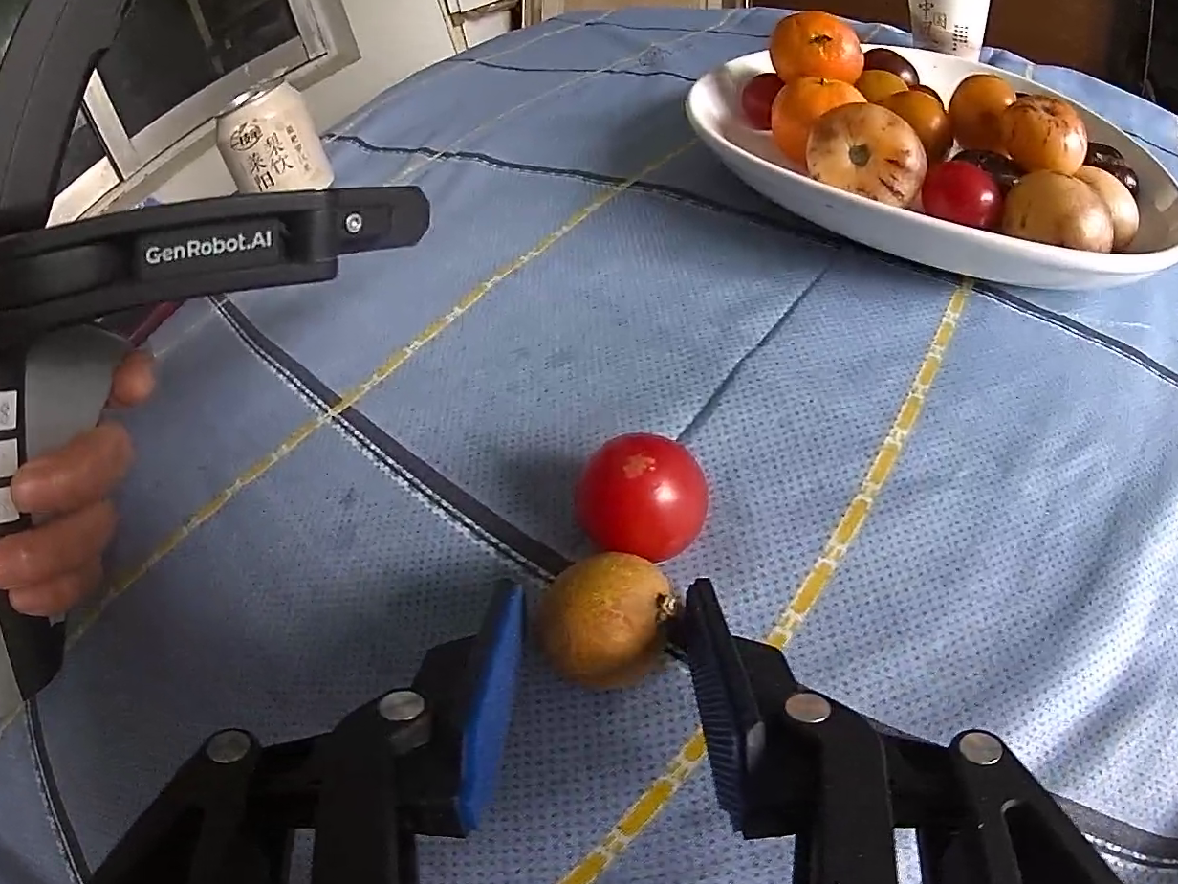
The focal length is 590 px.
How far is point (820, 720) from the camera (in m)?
0.07
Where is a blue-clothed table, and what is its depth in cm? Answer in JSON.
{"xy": [1033, 521], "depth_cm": 12.5}
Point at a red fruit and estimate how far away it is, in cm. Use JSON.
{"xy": [639, 496], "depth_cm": 12.2}
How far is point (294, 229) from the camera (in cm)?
10.3
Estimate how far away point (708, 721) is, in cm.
9.0
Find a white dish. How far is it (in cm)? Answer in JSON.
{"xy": [937, 244], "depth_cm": 15.7}
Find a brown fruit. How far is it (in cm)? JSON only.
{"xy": [600, 617], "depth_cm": 10.9}
